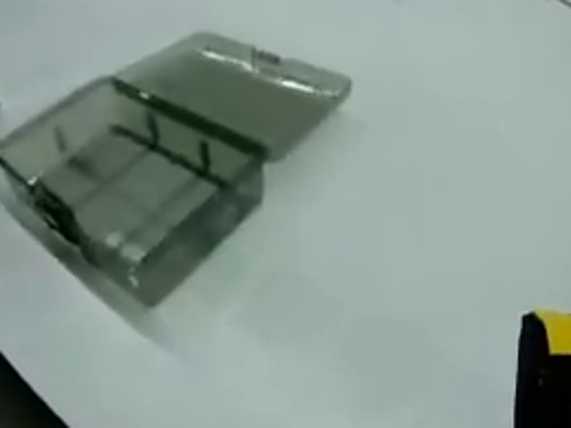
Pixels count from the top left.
In the comparison between the point at column 168, row 391 and the point at column 316, row 270, the closer to the camera is the point at column 168, row 391.
The 3D distance between the point at column 316, row 270 and the point at column 239, row 409 comes to 96 millimetres.
Between the point at column 283, row 16 and the point at column 104, row 356, the one that lies farther from the camera is the point at column 283, row 16.
In the depth comparison of the point at column 384, row 31 and the point at column 281, row 382, the closer one is the point at column 281, row 382.
